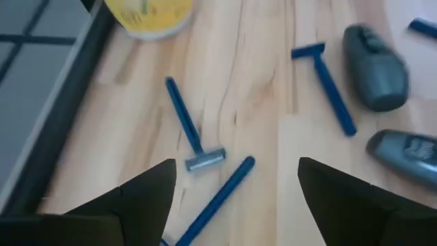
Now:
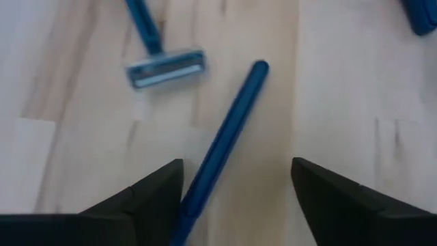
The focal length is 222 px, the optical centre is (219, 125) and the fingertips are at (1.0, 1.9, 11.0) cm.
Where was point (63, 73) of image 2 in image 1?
[142, 157]
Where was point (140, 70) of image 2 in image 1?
[191, 161]
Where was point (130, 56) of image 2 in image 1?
[182, 149]
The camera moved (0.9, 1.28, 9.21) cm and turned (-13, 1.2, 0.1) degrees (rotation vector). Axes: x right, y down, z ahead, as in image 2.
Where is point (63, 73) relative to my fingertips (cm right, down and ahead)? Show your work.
In image 1: (142, 157)
Lens distortion: small
Without the rotation = (142, 157) rotated by (13, -1.2, -0.1) degrees = (137, 107)
Shift in x = 137 - 63 = 74 px
Pixels from centre = 137 - 219 = -82 px
Depth = (focal length * move right - pixels from centre * move ahead) / shift = (222 * 0.9 - (-82) * 9.21) / 74 = (199.8 - (-755.22)) / 74 = 955.02 / 74 = 12.9 cm
Right of the camera = (x - centre x) * depth / focal length = (63 - 219) * 12.9 / 222 = -9.1 cm
Down from the camera = (y - centre y) * depth / focal length = (73 - 125) * 12.9 / 222 = -3.0 cm
Offset = (right, down, depth) - fingertips = (-9.1, -3.0, 12.9) - (1.0, 1.9, 11.0) = (-10.1, -4.9, 1.9) cm
Between the fingers? no
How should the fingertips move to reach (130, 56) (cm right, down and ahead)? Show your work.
In image 1: (182, 149)
Lens distortion: small
Without the rotation = (182, 149) rotated by (13, -1.2, -0.1) degrees = (177, 98)
Shift in x = 177 - 130 = 47 px
Pixels from centre = 177 - 219 = -42 px
Depth = (focal length * move right - pixels from centre * move ahead) / shift = (222 * 0.9 - (-42) * 9.21) / 47 = (199.8 - (-386.82)) / 47 = 586.62 / 47 = 12.5 cm
Right of the camera = (x - centre x) * depth / focal length = (130 - 219) * 12.5 / 222 = -5.0 cm
Down from the camera = (y - centre y) * depth / focal length = (56 - 125) * 12.5 / 222 = -3.9 cm
Offset = (right, down, depth) - fingertips = (-5.0, -3.9, 12.5) - (1.0, 1.9, 11.0) = (-6.0, -5.8, 1.5) cm
Between the fingers? no
